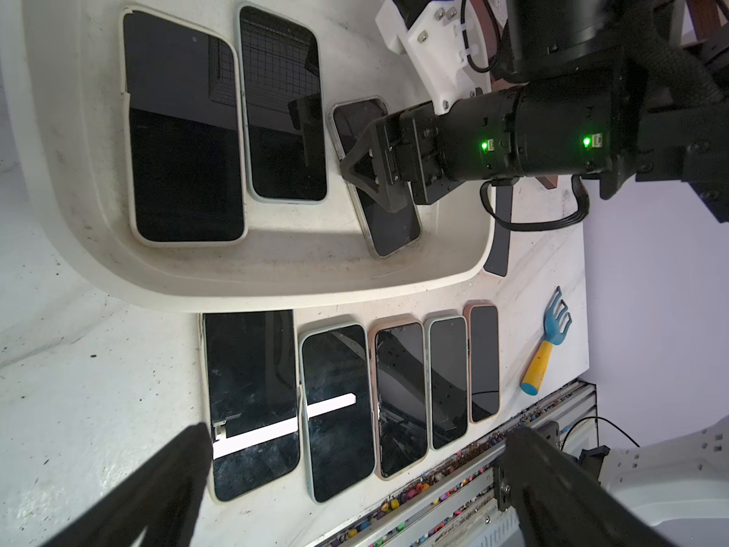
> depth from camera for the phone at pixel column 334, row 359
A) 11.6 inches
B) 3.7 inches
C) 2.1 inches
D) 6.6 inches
A)
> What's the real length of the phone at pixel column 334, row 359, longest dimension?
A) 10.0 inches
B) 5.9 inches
B)
